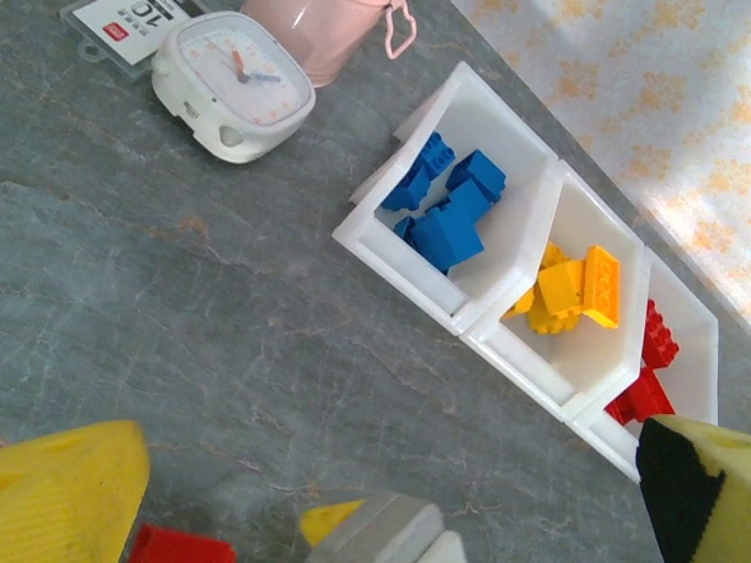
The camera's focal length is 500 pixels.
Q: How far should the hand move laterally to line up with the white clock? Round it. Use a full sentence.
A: To line the gripper up with the white clock, it needs to move 11 cm left.
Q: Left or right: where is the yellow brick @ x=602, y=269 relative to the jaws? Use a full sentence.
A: In the photo, the yellow brick @ x=602, y=269 is found to the right of the gripper.
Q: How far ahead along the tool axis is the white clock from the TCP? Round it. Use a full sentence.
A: The forward distance from the fingertips along the tool axis to the white clock is 27 cm.
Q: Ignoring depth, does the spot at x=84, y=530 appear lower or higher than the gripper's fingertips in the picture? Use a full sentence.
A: In the picture, the spot at x=84, y=530 appears lower than the gripper's fingertips.
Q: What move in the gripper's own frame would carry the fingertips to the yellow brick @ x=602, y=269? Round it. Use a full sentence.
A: In the end effector's own frame, reaching the yellow brick @ x=602, y=269 takes a move of 17 cm right, 11 cm down and 30 cm forward.
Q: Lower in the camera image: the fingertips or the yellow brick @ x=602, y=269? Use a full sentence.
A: In the camera image, the fingertips appear lower than the yellow brick @ x=602, y=269.
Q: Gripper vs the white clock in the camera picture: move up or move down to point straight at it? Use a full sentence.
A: As shown by the wrist cam, the gripper reaches the white clock in aim by moving up.
